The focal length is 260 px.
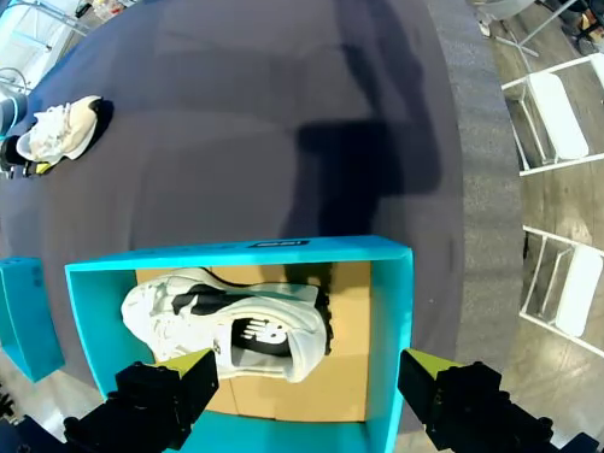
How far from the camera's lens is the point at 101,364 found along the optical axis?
0.736ft

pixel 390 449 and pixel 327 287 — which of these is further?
pixel 327 287

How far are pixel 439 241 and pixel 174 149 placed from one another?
1.288 ft

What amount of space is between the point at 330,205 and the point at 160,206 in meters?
0.245

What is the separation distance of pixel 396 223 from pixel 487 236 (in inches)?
5.70

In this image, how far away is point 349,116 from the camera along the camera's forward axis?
1.012 feet

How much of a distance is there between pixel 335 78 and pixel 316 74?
0.091 feet

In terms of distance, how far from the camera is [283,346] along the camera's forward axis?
262 millimetres

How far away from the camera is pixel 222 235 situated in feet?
1.074

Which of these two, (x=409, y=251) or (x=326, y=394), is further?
(x=326, y=394)

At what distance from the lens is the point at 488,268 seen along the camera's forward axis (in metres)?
0.291

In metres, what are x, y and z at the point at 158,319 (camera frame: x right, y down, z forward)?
(-0.167, 0.103, 0.246)

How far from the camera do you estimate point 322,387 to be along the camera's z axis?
1.023 ft

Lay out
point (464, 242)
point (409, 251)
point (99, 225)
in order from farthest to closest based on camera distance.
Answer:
point (99, 225) > point (464, 242) > point (409, 251)

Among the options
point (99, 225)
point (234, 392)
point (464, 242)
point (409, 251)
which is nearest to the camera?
point (409, 251)

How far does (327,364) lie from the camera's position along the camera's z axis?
311mm

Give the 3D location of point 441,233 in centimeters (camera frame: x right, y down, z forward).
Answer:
(18.2, 0.5, 29.8)

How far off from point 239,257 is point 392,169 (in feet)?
0.729

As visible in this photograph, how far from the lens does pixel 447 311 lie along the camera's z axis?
297 millimetres

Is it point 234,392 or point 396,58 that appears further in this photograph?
point 234,392

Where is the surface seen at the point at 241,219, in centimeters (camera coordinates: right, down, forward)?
(-7.8, -0.9, 32.4)

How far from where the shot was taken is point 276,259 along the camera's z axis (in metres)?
0.179

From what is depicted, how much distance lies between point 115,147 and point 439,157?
1.692 feet
